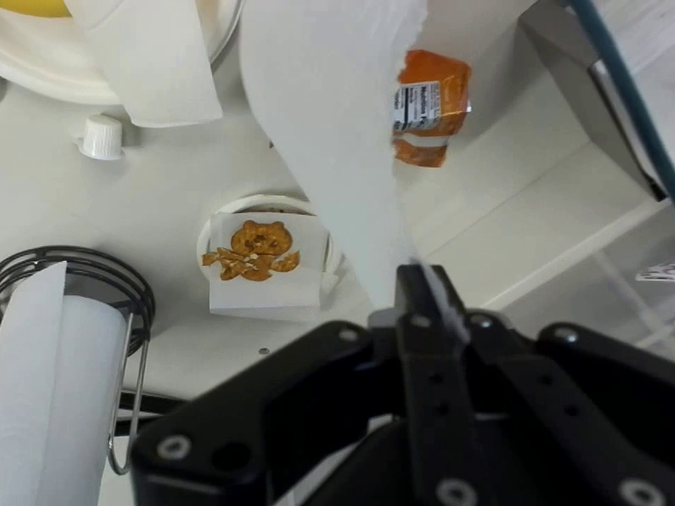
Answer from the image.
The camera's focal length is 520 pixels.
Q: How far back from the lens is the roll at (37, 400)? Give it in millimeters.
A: Roughly 400 mm.
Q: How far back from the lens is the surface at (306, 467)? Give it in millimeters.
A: Roughly 111 mm.
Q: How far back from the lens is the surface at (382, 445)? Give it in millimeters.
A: Roughly 90 mm.
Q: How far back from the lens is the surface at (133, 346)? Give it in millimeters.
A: Roughly 566 mm.
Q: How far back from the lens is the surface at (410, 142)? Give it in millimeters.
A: Roughly 417 mm.
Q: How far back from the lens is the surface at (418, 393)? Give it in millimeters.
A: Roughly 94 mm.
